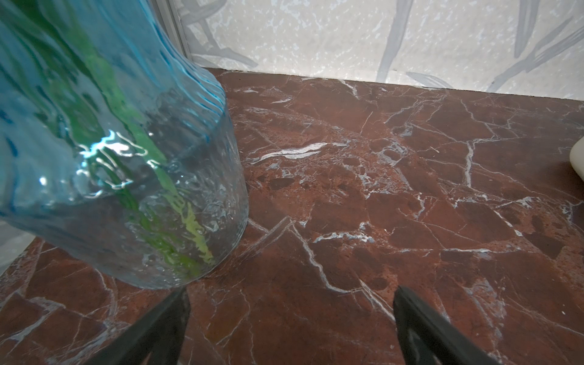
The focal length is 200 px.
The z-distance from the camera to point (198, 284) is 16.1 cm.
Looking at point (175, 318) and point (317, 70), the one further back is point (317, 70).
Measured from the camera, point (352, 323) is 14.8 cm away.
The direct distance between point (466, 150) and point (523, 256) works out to 13.0 cm.
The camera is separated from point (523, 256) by 17.9 cm.
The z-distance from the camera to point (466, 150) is 26.1 cm.
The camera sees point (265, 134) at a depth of 27.0 cm.
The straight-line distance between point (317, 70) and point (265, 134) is 20.8 cm.
